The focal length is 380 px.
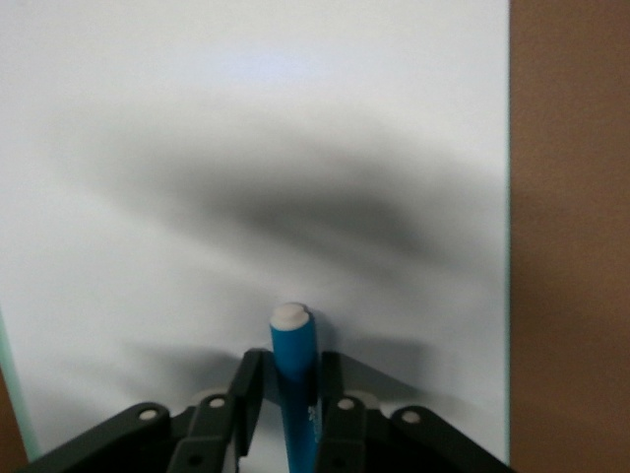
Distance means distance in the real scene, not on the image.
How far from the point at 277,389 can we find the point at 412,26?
149mm

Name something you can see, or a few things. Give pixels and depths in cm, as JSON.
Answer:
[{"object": "blue marker", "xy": [294, 379], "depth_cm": 14.6}]

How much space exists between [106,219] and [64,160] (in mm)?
28

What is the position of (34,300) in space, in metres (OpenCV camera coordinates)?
(-0.121, 0.026, 0.162)

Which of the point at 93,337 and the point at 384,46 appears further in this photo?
the point at 93,337

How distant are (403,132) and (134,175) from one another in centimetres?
10.3

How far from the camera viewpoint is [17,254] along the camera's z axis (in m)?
0.158

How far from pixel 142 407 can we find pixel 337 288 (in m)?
0.077

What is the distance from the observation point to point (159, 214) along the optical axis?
149 mm

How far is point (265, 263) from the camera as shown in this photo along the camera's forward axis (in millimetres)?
150

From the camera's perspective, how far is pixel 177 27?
0.135m

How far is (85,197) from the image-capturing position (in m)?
0.150

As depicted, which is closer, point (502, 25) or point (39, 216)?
point (502, 25)

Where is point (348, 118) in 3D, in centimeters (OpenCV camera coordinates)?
(1.1, -4.3, 13.7)

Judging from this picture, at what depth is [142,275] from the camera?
6.12 inches

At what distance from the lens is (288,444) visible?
15.5 centimetres

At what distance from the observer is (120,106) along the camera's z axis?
14.2cm
